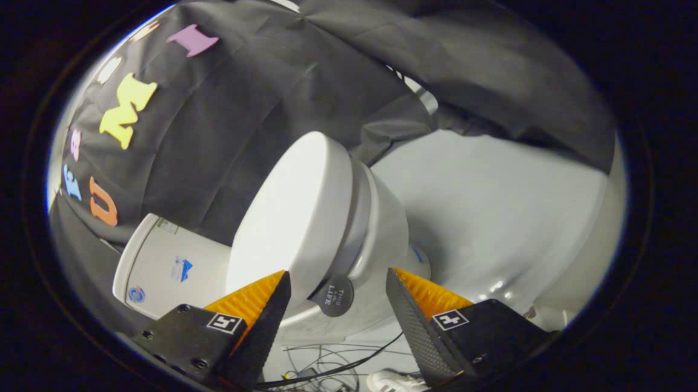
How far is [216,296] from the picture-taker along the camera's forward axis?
341mm

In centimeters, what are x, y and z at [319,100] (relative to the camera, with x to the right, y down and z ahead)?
(-13.9, -54.4, 84.7)

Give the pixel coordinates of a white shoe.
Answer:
(394, 385)

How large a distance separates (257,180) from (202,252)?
2.018ft

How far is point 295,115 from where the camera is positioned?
2.875ft

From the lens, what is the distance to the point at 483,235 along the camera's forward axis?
1.435 ft

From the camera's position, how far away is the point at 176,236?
1.266 feet

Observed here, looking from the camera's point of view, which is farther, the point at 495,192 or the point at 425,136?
the point at 425,136

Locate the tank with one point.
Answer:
(167, 271)

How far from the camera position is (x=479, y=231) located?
453 mm

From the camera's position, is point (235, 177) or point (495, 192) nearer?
point (495, 192)

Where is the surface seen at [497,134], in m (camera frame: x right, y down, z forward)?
(0.574, -0.268, 0.546)

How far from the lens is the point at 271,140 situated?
89.4cm

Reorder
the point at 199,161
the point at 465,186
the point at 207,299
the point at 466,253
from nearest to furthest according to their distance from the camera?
1. the point at 207,299
2. the point at 466,253
3. the point at 465,186
4. the point at 199,161

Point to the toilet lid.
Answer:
[288,222]

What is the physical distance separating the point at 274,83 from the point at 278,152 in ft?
1.390

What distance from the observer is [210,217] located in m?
0.917

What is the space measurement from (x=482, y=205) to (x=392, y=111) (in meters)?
0.689

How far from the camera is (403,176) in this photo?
85.2 centimetres

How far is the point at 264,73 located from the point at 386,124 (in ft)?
2.271
